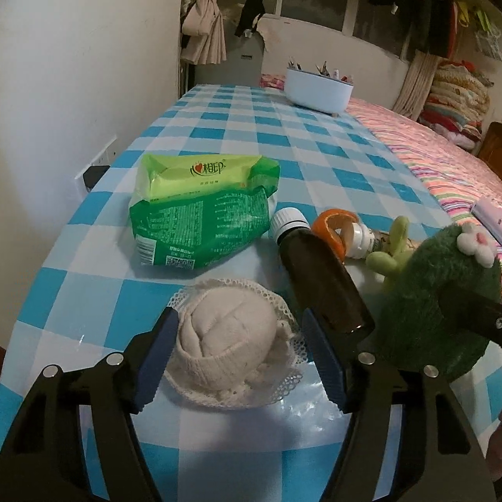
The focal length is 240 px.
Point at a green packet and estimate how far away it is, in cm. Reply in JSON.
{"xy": [197, 209], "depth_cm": 18.1}
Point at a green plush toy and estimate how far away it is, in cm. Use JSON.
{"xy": [390, 263], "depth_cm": 14.8}
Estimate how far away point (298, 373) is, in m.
0.118
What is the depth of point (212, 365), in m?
0.101
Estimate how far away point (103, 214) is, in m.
0.211
